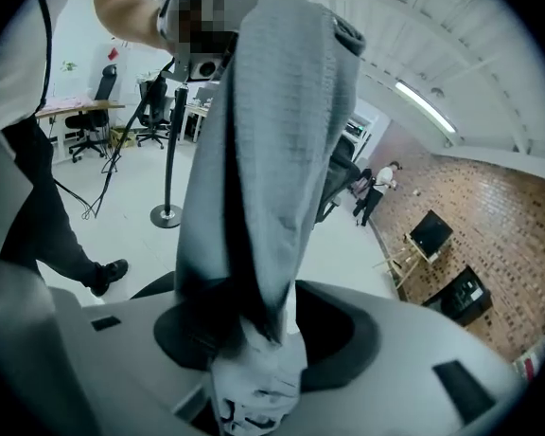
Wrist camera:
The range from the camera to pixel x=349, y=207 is four hundred two centimetres.
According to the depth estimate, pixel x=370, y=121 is one hundred eighty-nine centimetres from the camera.
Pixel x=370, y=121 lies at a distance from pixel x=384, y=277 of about two hundred fifty-seven centimetres.
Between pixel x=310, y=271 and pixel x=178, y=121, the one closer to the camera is pixel x=178, y=121.
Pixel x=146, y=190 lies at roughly one hundred eleven centimetres from the camera.
